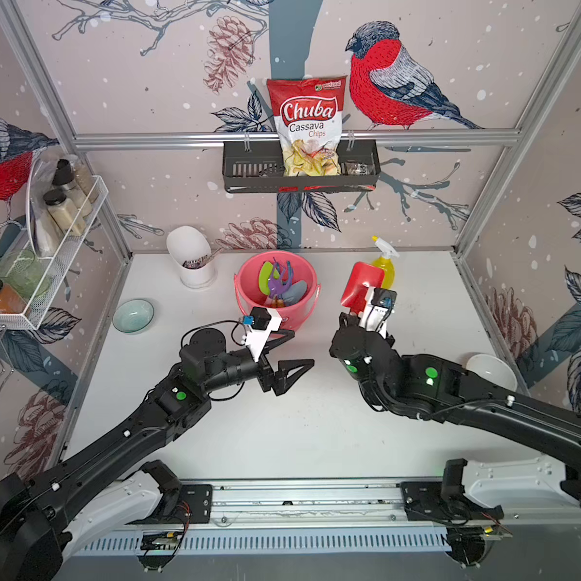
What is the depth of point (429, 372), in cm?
48.1
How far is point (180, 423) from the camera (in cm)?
54.4
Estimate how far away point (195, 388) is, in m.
0.586
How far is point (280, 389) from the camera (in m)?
0.615
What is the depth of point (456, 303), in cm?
109.7
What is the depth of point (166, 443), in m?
0.538
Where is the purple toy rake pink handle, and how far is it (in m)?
(280, 279), 0.983 m
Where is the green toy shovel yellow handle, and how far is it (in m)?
(263, 276), 0.998 m
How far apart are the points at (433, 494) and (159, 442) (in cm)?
60.1
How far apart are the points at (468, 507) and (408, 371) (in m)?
0.360
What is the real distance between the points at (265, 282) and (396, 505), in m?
0.611
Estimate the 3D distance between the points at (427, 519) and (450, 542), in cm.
9.0
